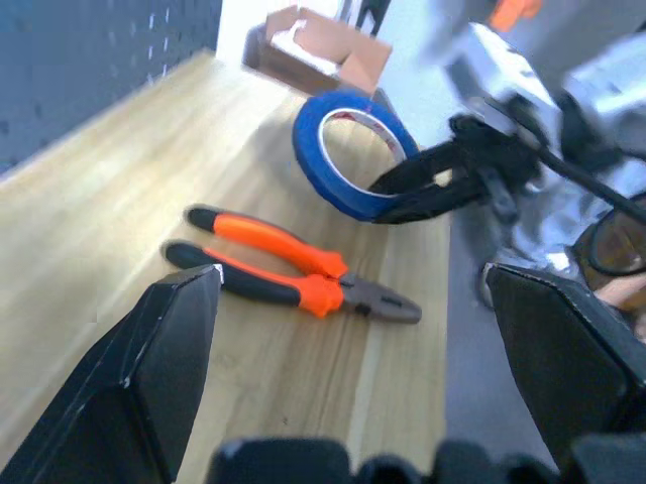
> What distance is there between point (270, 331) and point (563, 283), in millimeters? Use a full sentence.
Point (270, 331) and point (563, 283) are 168 millimeters apart.
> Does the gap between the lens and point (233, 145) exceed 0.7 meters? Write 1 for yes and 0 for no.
0
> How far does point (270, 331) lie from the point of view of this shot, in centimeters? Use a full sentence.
Looking through the camera, point (270, 331) is about 22.1 centimeters away.
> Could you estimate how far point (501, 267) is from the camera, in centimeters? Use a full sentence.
The range from the camera to point (501, 267) is 10.1 centimeters.
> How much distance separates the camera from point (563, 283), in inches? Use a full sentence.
Point (563, 283) is at a depth of 3.1 inches.
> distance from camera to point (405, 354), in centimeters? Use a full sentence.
The z-distance from the camera to point (405, 354) is 24.0 centimeters.
